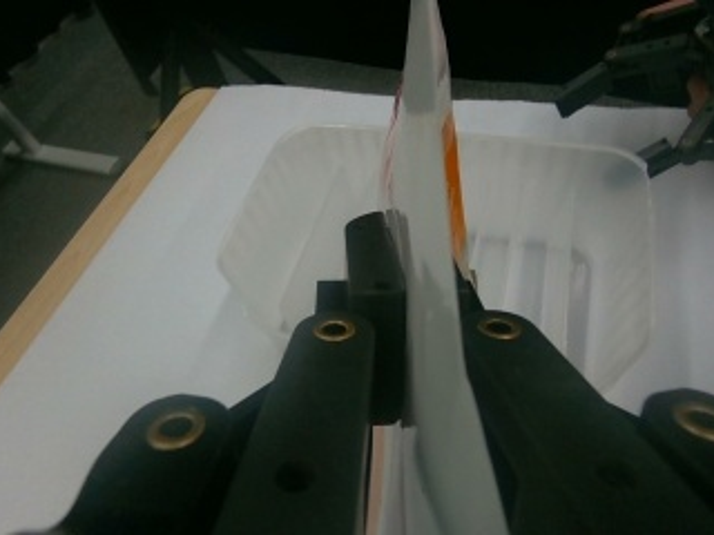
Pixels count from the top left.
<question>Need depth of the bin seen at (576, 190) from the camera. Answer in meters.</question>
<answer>0.317 m.</answer>
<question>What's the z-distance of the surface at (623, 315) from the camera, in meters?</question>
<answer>0.271 m.</answer>
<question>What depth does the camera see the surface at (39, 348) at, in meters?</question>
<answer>0.393 m.</answer>
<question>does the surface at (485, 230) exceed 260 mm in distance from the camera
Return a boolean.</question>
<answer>True</answer>
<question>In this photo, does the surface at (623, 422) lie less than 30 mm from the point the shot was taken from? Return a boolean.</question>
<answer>False</answer>
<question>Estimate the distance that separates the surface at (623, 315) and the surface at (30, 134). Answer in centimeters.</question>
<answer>191.4 cm.</answer>
